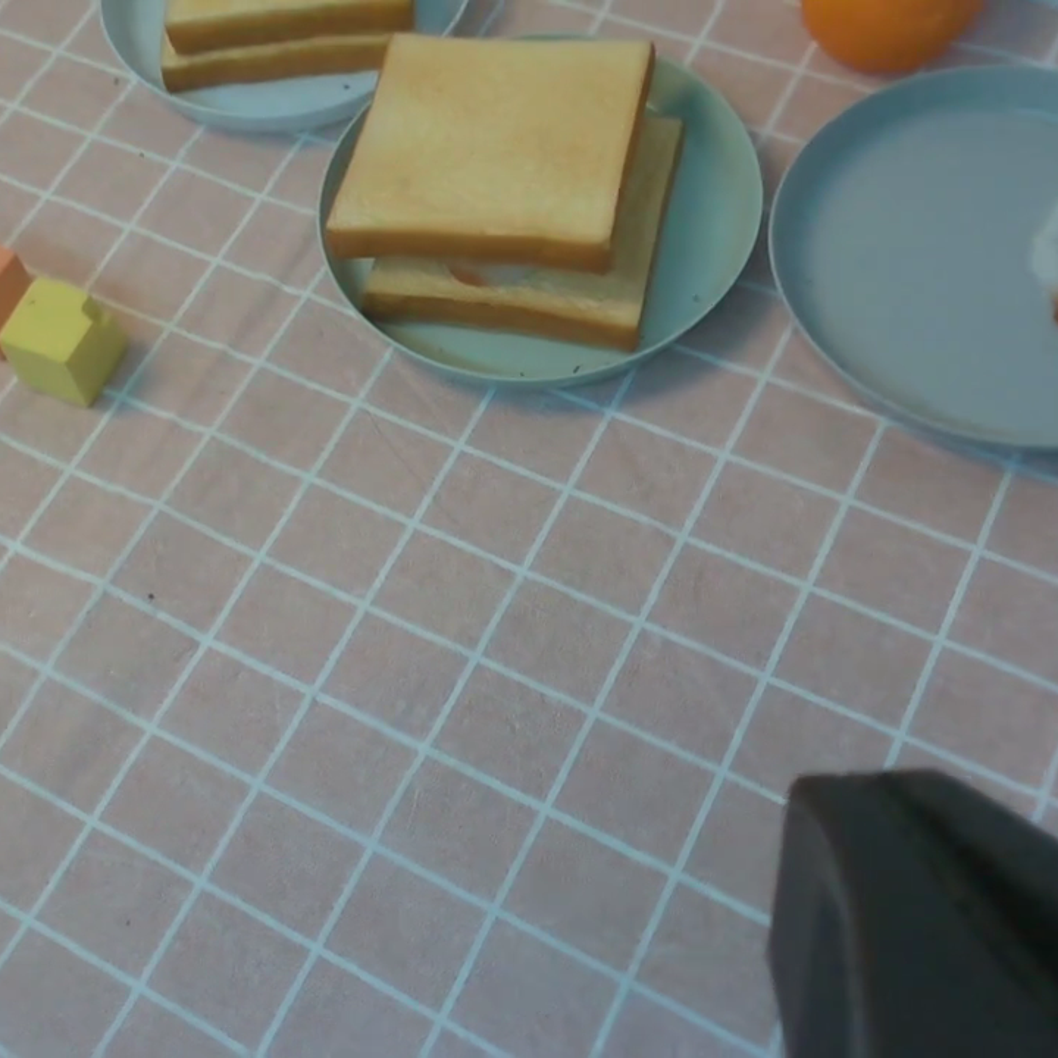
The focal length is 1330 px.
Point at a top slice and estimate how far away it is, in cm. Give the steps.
Location: (485, 174)
Opposite edges: (358, 140), (629, 157)
Apparent size = √((629 − 358)² + (157 − 140)²) = 272 px
True size ≈ 11.4 cm
Depth = focal length × true size ÷ apparent size = 1330 × 11.4 ÷ 272 = 55.7 cm
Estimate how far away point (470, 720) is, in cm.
49.0
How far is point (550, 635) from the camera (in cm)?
50.1
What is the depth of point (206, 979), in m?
0.461
